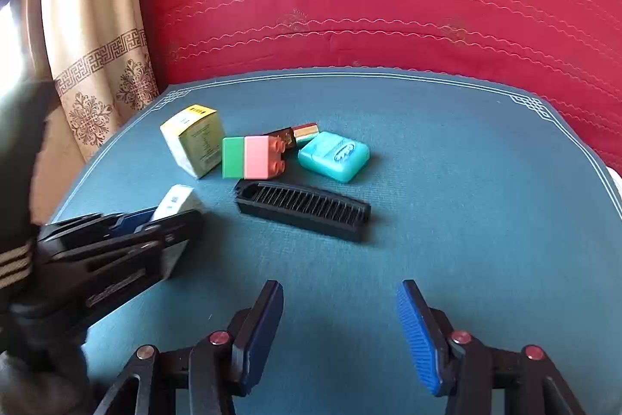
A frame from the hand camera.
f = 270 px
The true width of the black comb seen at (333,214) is 0.028 metres.
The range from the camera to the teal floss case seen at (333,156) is 0.199 metres.
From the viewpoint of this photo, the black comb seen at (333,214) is 0.168 metres away.
